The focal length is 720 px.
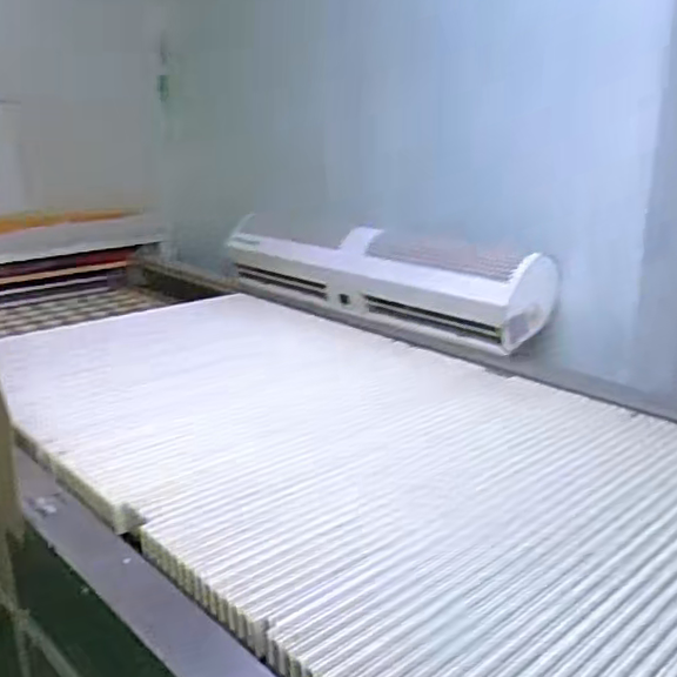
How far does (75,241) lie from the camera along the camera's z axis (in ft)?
8.63

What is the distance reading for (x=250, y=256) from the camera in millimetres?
1937

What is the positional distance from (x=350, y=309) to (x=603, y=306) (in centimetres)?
58.9

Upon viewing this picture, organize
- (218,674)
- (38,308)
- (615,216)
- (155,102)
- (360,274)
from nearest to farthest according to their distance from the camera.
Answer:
1. (218,674)
2. (615,216)
3. (360,274)
4. (38,308)
5. (155,102)

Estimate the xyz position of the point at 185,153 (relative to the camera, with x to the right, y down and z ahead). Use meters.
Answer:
(-0.566, -0.683, 2.647)

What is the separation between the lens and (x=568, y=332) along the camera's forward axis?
1.47m

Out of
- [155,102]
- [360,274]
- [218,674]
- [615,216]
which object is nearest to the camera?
[218,674]

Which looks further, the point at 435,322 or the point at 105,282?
the point at 105,282

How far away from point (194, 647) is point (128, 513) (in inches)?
11.57

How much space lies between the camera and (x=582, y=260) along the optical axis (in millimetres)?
1512

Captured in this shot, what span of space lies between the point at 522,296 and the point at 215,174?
1566 millimetres

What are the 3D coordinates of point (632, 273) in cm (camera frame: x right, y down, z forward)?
(56.4, -12.5, 137.5)

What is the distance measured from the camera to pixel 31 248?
2.54 m

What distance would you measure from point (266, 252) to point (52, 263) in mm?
1100

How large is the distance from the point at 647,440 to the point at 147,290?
1.72 m

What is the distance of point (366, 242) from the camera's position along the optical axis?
1.80 metres

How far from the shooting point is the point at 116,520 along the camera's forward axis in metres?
0.89

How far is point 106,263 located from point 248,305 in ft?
2.46

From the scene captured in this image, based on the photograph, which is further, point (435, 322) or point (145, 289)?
point (145, 289)

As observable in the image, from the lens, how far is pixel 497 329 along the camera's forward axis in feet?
4.56

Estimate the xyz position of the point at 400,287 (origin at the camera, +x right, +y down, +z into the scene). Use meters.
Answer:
(0.138, -0.114, 1.600)

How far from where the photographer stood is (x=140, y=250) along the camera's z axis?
252.6cm
